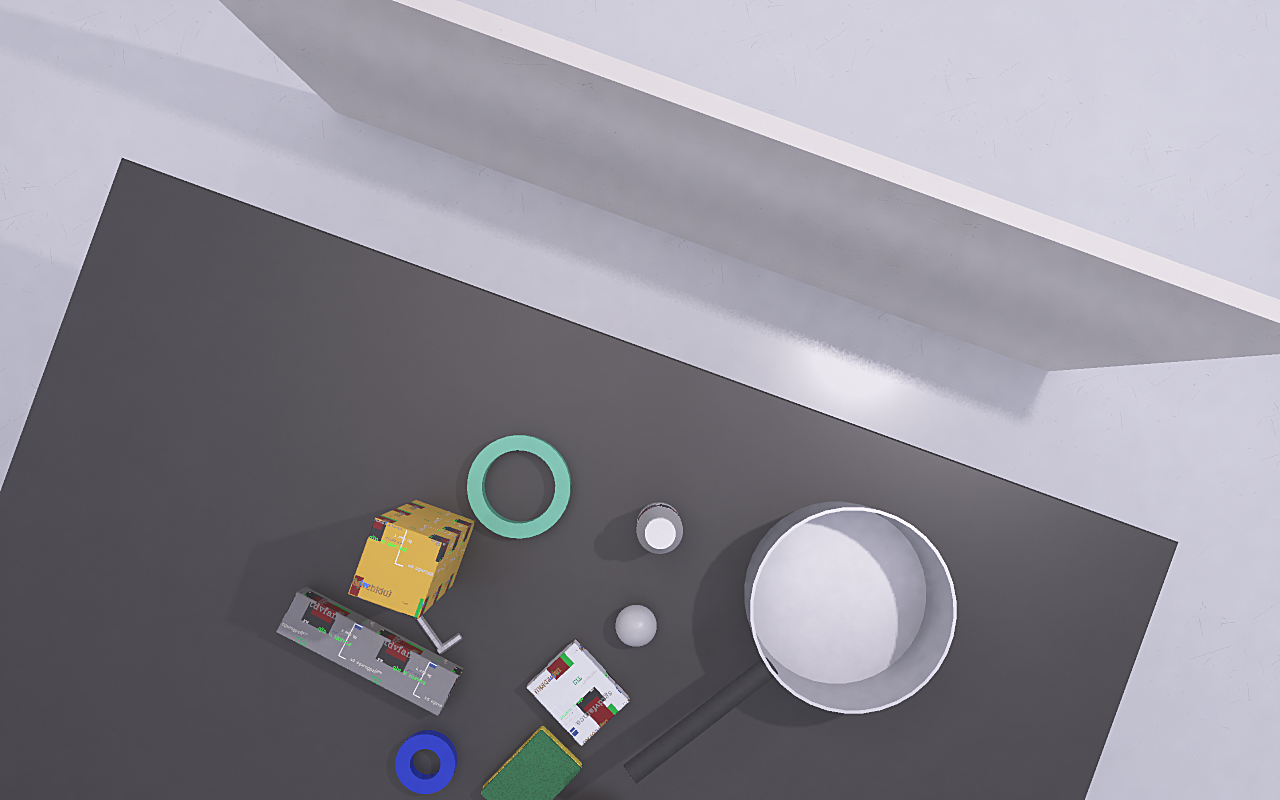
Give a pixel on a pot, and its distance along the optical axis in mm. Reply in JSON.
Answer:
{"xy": [834, 618], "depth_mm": 1428}

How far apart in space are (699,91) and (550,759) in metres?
0.690

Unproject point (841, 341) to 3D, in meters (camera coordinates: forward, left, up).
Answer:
(2.169, -0.321, 0.093)

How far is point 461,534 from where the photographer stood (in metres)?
1.331

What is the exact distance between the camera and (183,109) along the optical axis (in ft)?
7.119

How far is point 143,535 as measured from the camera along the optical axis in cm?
143.2

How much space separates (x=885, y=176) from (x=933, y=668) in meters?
0.475

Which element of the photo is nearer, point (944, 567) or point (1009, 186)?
point (944, 567)

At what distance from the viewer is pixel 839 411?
2.169 metres

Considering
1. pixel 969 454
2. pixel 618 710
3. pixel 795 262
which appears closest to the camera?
pixel 618 710

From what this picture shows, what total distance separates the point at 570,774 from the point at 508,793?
67 millimetres

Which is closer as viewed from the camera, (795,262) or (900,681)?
(900,681)

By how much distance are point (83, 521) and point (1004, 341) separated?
1.280 metres

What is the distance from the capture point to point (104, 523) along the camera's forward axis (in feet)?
4.699

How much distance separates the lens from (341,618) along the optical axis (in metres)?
1.393

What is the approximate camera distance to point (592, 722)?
1.404 metres

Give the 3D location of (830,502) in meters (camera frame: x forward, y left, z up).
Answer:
(1.416, -0.198, -0.107)

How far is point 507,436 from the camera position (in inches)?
55.50
